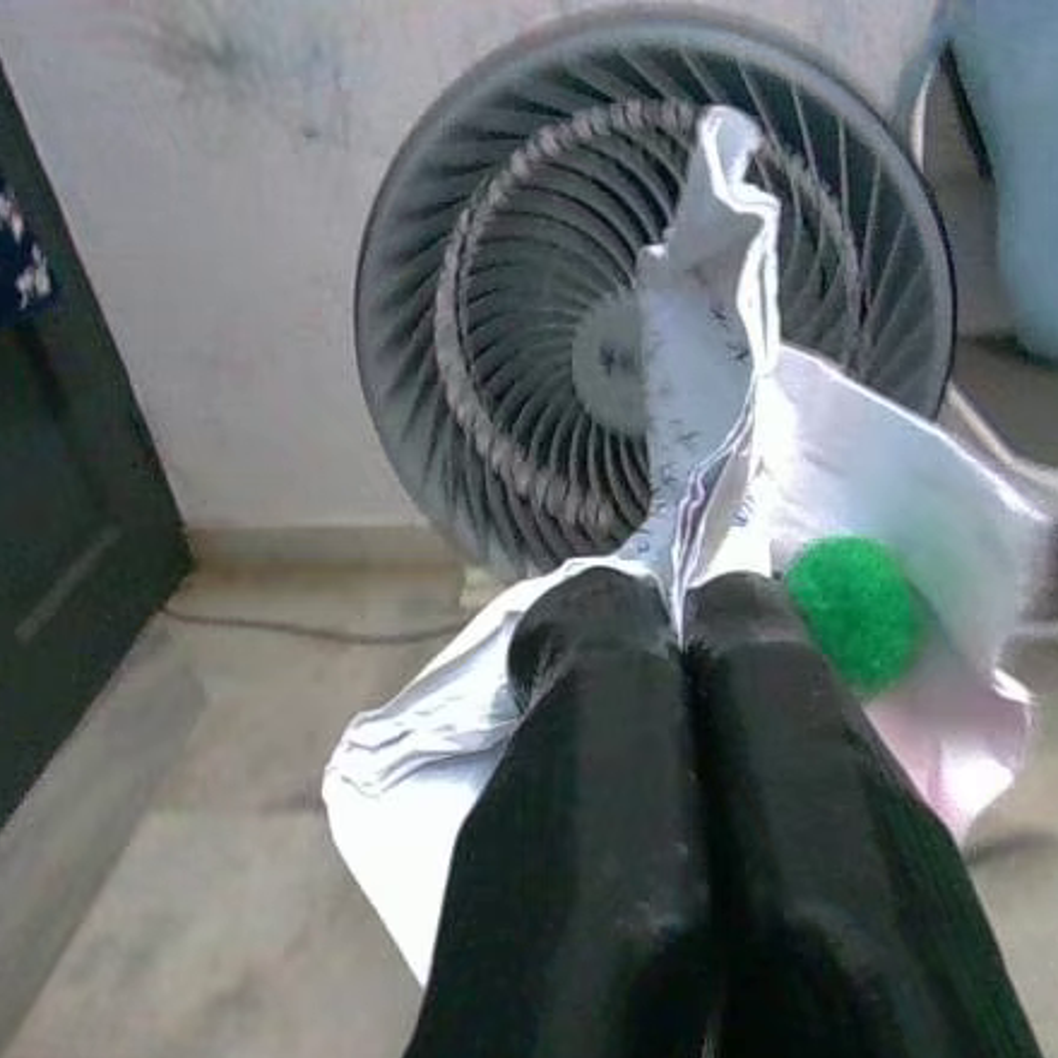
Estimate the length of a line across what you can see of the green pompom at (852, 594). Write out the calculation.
Physical size ≈ 1.9 cm
Endpoints: (823, 539), (898, 679)
Size in the image = √((898 − 823)² + (679 − 539)²) = 159 px
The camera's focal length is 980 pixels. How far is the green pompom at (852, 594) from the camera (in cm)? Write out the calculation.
Distance = focal length × physical size / size in the image = 980 × 1.9 / 159 = 11.7 cm
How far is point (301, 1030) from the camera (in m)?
0.89
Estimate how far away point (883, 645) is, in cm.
11.4
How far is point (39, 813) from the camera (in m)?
1.12
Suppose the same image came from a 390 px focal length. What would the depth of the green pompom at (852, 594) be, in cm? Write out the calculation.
Distance = focal length × physical size / size in the image = 390 × 1.9 / 159 = 4.7 cm
